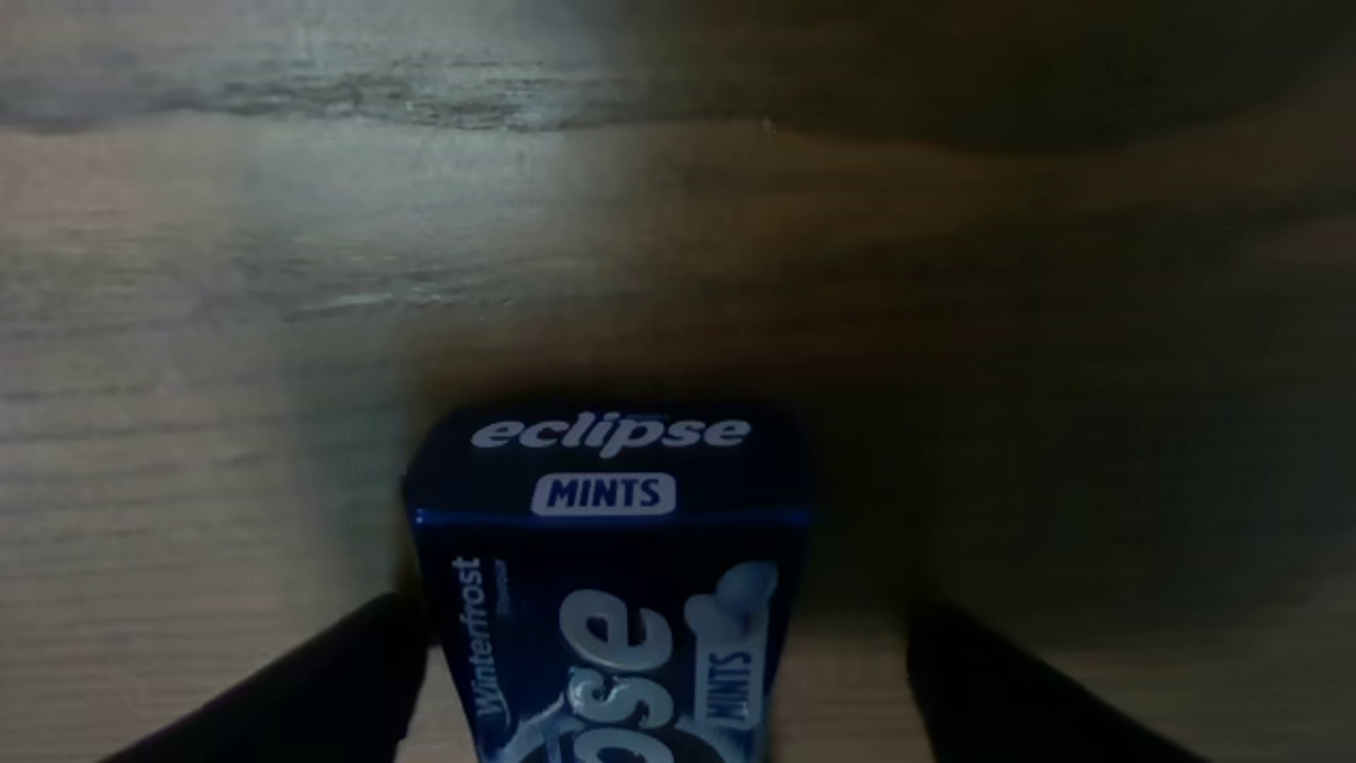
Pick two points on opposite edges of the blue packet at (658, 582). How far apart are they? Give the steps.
Actual size ~ 3.6 cm
Edge pixels: (424, 582), (795, 582)
Apparent size = 795 - 424 = 371 px
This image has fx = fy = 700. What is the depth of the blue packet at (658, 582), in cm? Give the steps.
Depth = focal length * actual size / apparent size = 700 * 3.6 / 371 = 6.8 cm
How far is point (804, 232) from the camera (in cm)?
7.4
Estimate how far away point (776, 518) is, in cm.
6.3
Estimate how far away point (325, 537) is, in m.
0.09
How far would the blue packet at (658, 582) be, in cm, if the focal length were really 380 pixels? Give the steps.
Depth = focal length * actual size / apparent size = 380 * 3.6 / 371 = 3.7 cm
